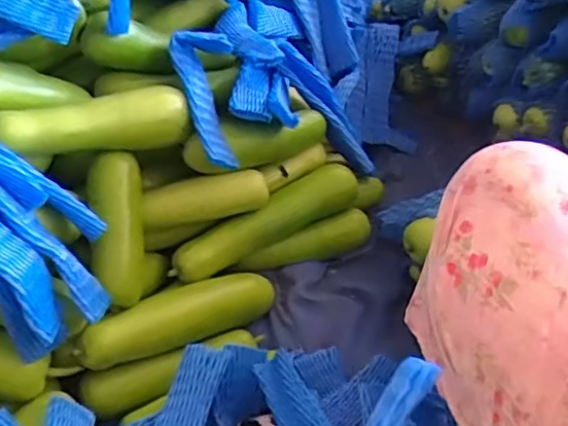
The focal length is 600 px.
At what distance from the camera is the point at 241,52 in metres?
0.76

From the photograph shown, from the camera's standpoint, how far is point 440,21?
0.96 meters

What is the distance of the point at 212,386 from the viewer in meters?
0.64

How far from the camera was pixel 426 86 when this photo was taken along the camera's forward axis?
104.2 centimetres

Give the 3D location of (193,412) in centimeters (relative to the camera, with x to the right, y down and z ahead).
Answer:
(-9.2, 20.5, 62.1)

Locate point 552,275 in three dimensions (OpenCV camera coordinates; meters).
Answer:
(0.196, 0.046, 0.432)

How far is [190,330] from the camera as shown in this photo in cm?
72.4

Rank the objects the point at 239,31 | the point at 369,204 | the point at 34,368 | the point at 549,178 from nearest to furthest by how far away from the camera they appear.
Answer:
the point at 549,178 → the point at 34,368 → the point at 239,31 → the point at 369,204

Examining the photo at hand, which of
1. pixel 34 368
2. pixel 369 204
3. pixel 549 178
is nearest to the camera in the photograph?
pixel 549 178

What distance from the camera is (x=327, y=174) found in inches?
33.05

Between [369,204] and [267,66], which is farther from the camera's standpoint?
[369,204]

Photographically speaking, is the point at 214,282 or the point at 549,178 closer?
the point at 549,178

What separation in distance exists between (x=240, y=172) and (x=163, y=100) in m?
0.13

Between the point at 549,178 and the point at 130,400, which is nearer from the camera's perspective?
the point at 549,178

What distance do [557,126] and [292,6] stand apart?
1.407 feet

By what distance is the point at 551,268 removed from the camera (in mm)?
433

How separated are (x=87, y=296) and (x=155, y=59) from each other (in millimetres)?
306

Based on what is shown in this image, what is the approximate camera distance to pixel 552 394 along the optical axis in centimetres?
41.6

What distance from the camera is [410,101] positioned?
1.08 metres

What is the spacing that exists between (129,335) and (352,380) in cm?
25.3

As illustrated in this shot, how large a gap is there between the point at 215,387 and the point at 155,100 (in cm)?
32.9

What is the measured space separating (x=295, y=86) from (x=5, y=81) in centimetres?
36.8

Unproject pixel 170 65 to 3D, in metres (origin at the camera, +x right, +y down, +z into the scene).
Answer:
(-0.140, -0.183, 0.750)
